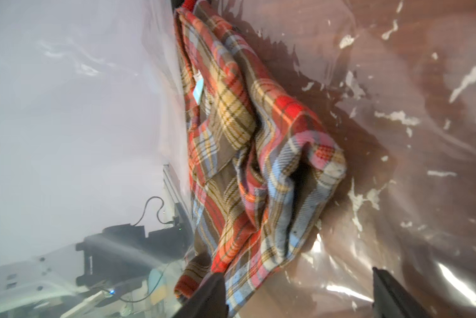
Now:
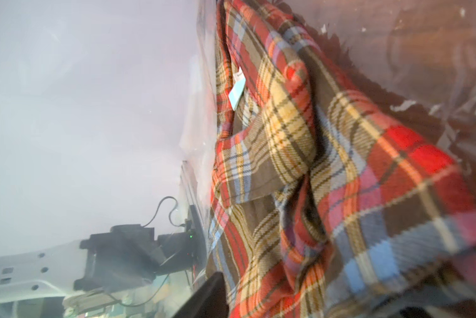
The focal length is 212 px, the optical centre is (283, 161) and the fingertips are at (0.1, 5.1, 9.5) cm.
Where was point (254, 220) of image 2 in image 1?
[223, 185]
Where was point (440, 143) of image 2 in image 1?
[326, 107]
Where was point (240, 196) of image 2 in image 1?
[211, 171]
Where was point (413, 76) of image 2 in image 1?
[310, 66]
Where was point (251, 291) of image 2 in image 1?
[227, 238]
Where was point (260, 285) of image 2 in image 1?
[232, 231]
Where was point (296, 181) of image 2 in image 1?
[245, 147]
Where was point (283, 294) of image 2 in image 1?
[249, 232]
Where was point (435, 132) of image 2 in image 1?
[323, 100]
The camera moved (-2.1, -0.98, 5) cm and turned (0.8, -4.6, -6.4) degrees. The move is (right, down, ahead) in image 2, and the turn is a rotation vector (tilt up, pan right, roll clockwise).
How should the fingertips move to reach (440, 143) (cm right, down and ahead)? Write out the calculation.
In image 1: (326, 107)
Lens distortion: small
Corrected for the turn = (326, 107) rotated by (-0.8, 4.6, 6.4) degrees = (350, 115)
Shift in x = 350 - 440 = -90 px
Pixels from centre = 350 - 283 = 67 px
Depth = (focal length * move right - pixels from centre * move ahead) / shift = (212 * (-2.1) - 67 * 5) / (-90) = (-445.2 - 335) / (-90) = -780.2 / (-90) = 8.7 cm
Right of the camera = (x - centre x) * depth / focal length = (440 - 283) * 8.7 / 212 = 6.4 cm
Down from the camera = (y - centre y) * depth / focal length = (143 - 161) * 8.7 / 212 = -0.7 cm
From the fingertips = (right, down, depth) - fingertips = (6.4, -0.7, 8.7) - (0.1, 5.1, 9.5) = (6.3, -5.8, -0.8) cm
Between the fingers? no
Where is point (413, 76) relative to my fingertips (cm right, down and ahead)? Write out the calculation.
In image 1: (310, 66)
Lens distortion: small
Corrected for the turn = (310, 66) rotated by (-0.8, 4.6, 6.4) degrees = (338, 73)
Shift in x = 338 - 413 = -75 px
Pixels from centre = 338 - 283 = 55 px
Depth = (focal length * move right - pixels from centre * move ahead) / shift = (212 * (-2.1) - 55 * 5) / (-75) = (-445.2 - 275) / (-75) = -720.2 / (-75) = 9.6 cm
Right of the camera ~ 5.9 cm
Down from the camera ~ -3.6 cm
From the fingertips = (right, down, depth) - fingertips = (5.9, -3.6, 9.6) - (0.1, 5.1, 9.5) = (5.8, -8.7, 0.1) cm
Between the fingers? no
